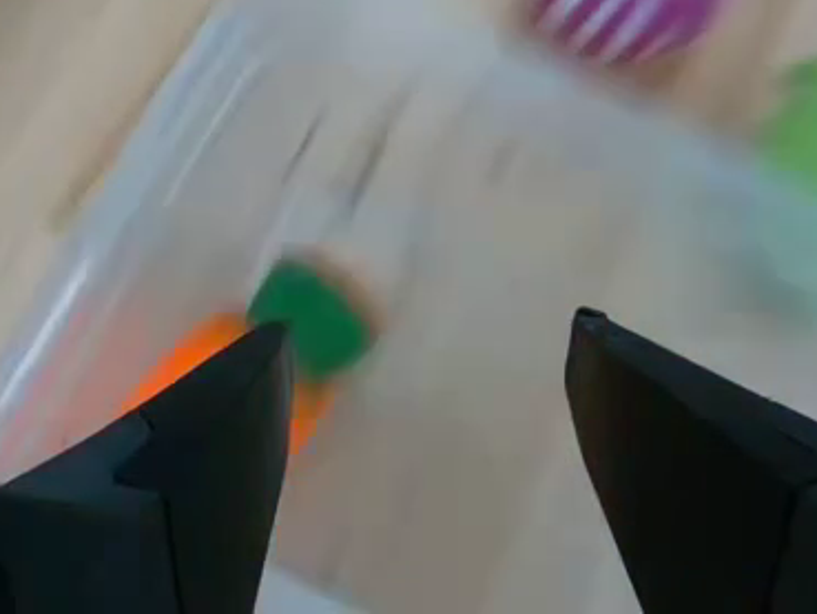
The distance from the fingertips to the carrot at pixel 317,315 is 6.0 centimeters.
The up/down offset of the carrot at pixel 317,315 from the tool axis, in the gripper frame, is 2.2 centimeters down.
